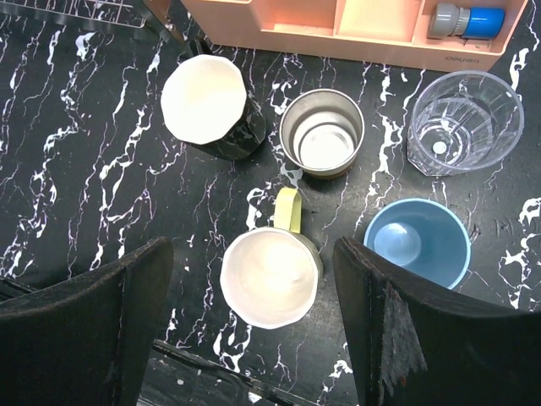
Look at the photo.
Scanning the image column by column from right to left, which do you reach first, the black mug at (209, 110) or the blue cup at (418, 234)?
the blue cup

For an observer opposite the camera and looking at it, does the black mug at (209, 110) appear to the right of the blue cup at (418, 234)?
yes

